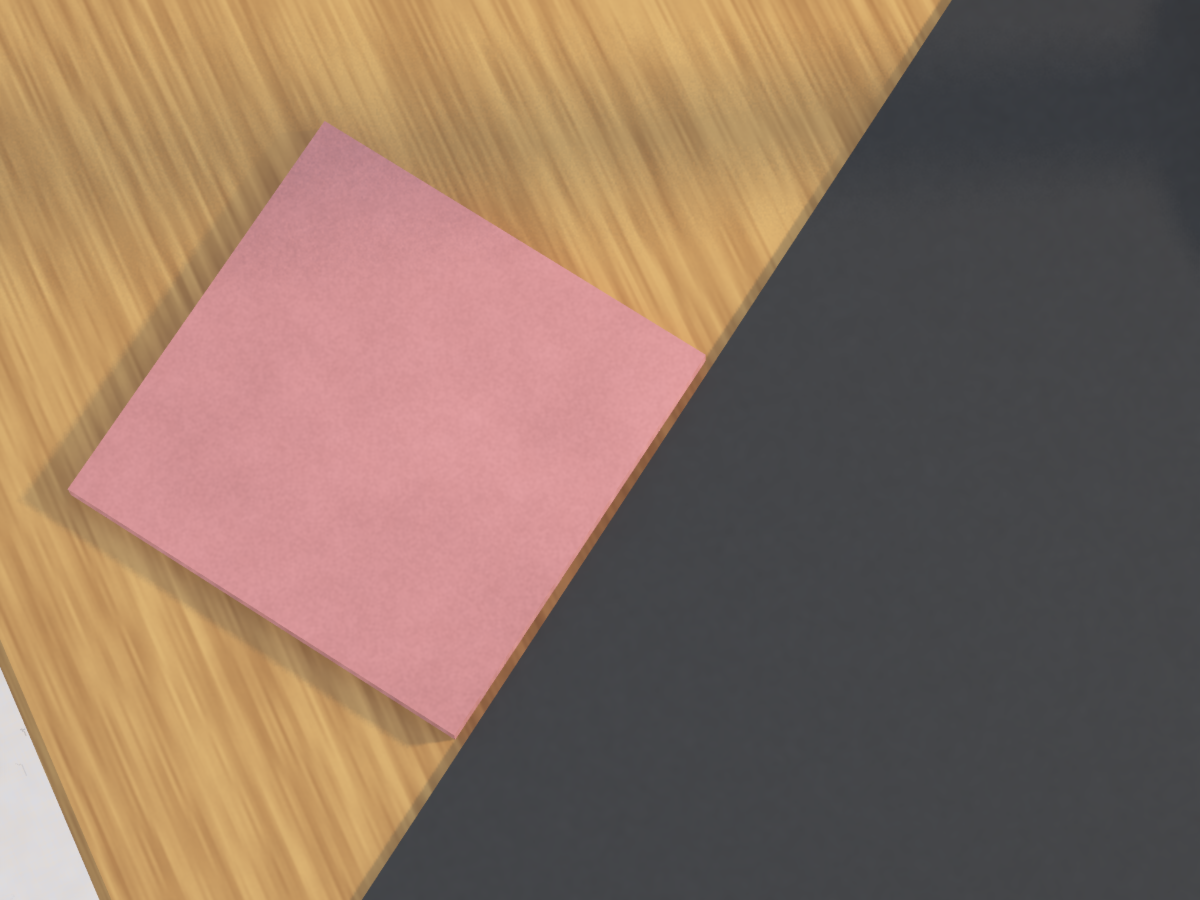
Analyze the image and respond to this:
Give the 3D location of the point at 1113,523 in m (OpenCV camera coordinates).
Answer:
(0.089, 0.013, 0.672)

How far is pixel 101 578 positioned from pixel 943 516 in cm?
14.6

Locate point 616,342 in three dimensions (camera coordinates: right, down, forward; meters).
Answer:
(0.003, -0.019, 0.677)

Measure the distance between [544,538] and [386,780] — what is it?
0.050 m

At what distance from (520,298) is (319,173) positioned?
0.139 ft

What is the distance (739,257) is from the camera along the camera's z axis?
685mm

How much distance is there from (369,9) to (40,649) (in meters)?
0.130

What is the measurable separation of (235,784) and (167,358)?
0.076m

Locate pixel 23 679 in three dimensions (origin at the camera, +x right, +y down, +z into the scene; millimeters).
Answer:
(-99, 39, 667)

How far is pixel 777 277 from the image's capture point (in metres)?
0.683

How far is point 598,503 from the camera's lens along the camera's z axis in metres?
0.670

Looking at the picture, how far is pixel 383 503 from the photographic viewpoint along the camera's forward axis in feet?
2.198

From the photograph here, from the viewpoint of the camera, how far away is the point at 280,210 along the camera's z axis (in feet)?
2.243

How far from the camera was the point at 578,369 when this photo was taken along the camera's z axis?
2.218 feet

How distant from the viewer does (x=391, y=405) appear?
67.4 cm

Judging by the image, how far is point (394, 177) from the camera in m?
0.685

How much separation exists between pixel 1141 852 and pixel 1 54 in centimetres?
24.6

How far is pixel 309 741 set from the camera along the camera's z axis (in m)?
0.664
